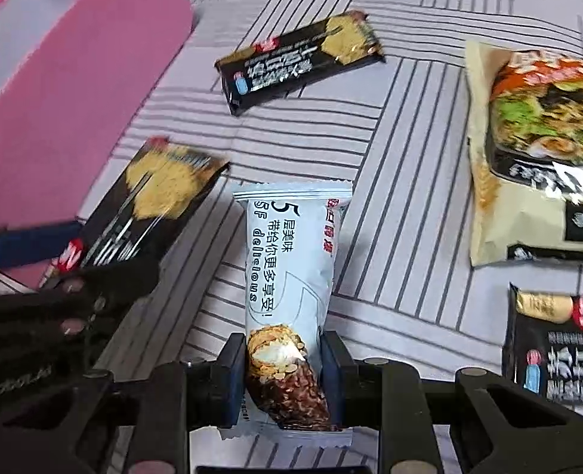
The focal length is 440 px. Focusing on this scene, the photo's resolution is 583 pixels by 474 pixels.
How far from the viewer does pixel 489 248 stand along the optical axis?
198 mm

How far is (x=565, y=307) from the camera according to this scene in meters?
0.178

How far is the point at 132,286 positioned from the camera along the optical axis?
16.4cm

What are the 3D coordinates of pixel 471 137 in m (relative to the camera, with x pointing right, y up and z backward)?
(0.099, 0.055, -0.227)

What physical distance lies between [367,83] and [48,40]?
0.212 metres

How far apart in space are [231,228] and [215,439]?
11.7 cm

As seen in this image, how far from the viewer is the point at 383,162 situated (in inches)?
9.79

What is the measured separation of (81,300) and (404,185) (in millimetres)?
175

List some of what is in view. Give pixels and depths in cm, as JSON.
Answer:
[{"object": "white ice-cream bar wrapper", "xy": [289, 271], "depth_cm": 14.1}]

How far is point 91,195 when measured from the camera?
302 mm

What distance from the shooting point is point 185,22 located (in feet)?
1.165

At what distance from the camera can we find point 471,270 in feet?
0.685

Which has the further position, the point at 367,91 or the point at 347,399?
the point at 367,91

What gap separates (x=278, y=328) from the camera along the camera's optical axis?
13.3 cm

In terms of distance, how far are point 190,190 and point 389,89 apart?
157 mm

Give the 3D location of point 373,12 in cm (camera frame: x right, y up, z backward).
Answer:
(6.6, 17.9, -31.9)

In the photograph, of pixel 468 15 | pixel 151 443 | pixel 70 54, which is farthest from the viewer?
pixel 468 15

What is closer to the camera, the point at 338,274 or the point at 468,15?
the point at 338,274
